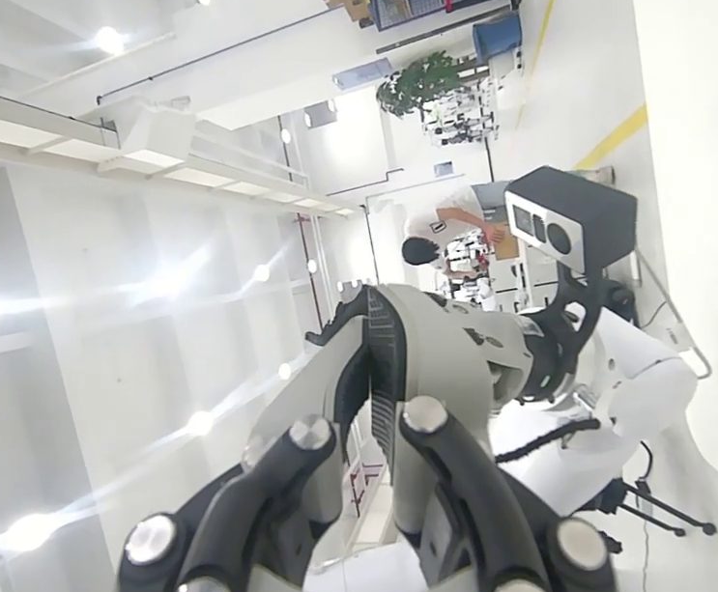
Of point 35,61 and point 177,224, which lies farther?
point 177,224

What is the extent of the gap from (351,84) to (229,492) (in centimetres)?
602.8

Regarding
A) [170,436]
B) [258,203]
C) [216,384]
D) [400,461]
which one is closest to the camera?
[400,461]

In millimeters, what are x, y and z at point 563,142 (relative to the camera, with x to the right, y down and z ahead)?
(1757, -1304, 3670)

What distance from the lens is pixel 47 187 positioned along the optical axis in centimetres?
470.7

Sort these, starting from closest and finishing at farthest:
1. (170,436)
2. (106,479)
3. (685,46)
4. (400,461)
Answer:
1. (400,461)
2. (685,46)
3. (106,479)
4. (170,436)

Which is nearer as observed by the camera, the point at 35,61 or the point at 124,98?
the point at 35,61

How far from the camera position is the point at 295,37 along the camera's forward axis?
198.83 inches

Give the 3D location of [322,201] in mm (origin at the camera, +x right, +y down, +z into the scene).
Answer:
(-591, -1530, 7156)

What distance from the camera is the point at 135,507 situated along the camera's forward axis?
4611mm

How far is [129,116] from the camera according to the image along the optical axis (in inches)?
211.41

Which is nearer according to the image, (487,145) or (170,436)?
(170,436)

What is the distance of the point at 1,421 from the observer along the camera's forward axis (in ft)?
13.561

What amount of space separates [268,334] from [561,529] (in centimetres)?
683.7

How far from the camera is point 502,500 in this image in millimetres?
71

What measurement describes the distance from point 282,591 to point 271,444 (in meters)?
0.029

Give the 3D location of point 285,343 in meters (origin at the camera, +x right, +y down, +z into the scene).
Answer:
(-1.177, 0.788, 7.009)

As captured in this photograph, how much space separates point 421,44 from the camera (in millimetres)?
5088

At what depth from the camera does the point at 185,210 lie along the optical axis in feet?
19.587

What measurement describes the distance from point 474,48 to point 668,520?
480.0cm

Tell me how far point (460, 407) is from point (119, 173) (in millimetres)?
6232

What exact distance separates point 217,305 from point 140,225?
1.406m

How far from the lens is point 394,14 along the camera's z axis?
4.755 meters
